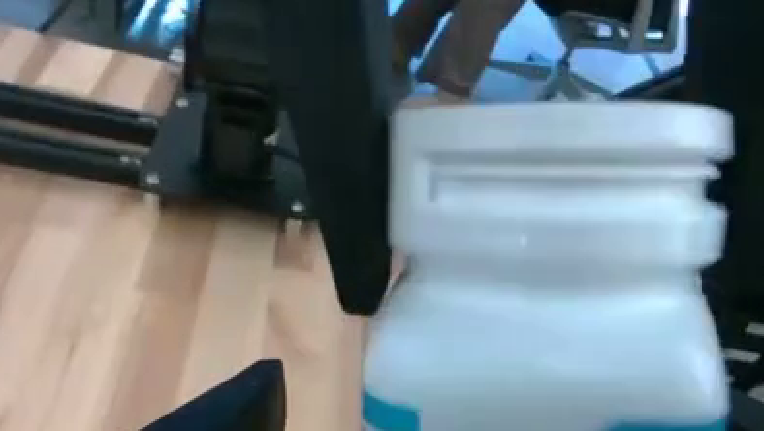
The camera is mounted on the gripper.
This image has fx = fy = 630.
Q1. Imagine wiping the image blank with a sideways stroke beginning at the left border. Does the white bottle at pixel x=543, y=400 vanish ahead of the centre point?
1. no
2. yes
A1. 1

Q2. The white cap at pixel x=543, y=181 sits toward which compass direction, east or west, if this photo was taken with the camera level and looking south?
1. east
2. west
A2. 2

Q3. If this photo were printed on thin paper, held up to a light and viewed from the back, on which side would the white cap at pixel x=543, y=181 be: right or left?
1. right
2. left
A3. 2

